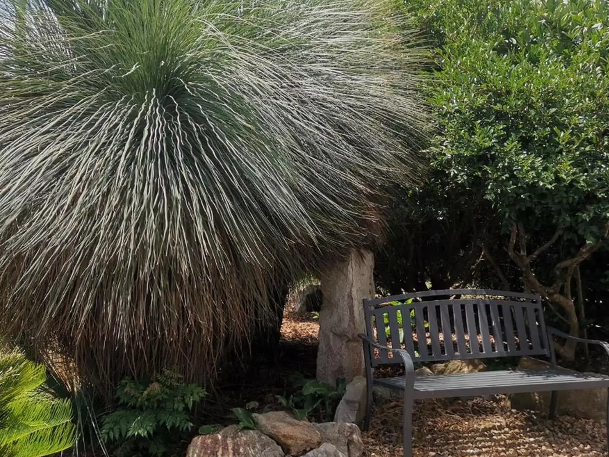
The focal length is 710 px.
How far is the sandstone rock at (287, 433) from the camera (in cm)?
342.2
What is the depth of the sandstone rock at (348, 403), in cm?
395.7
